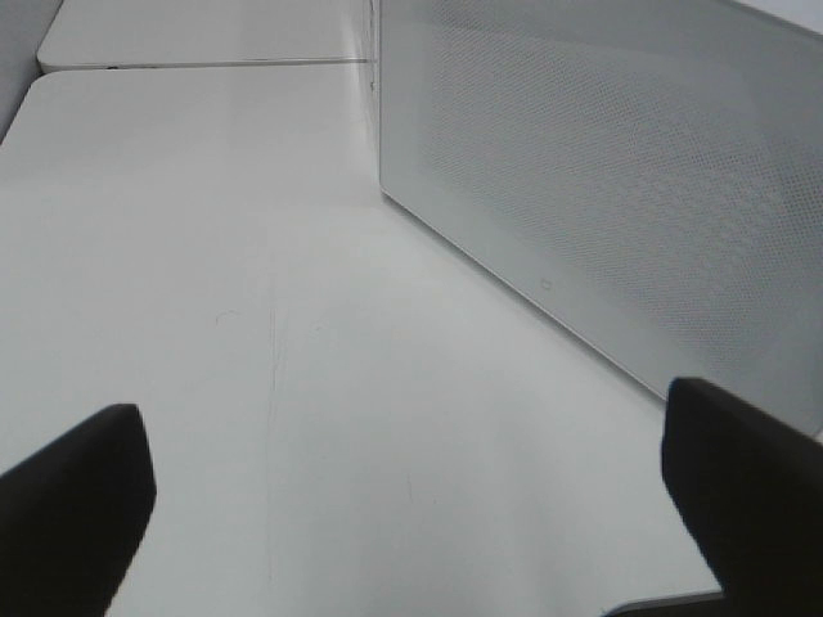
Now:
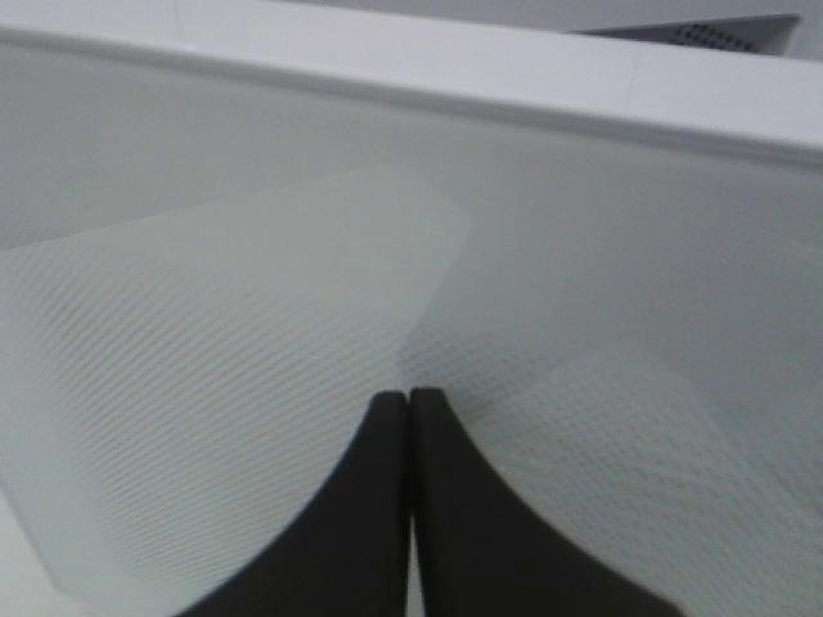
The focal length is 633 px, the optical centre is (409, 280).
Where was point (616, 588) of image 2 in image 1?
on the gripper
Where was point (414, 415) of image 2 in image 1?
on the gripper
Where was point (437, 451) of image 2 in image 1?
on the gripper
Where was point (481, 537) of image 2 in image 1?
on the gripper
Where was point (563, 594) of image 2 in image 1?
on the gripper
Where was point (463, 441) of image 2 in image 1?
on the gripper
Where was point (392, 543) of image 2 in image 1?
on the gripper
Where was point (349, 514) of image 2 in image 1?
on the gripper
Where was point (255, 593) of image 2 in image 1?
on the gripper
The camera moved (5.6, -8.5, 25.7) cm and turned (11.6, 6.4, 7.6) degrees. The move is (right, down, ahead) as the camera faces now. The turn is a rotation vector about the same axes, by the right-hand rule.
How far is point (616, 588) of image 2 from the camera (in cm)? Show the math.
In image 1: it moves with the camera, so can't triangulate
Depth ≈ 6.2 cm
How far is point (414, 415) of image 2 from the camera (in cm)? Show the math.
In image 1: it moves with the camera, so can't triangulate
Depth ≈ 10.5 cm
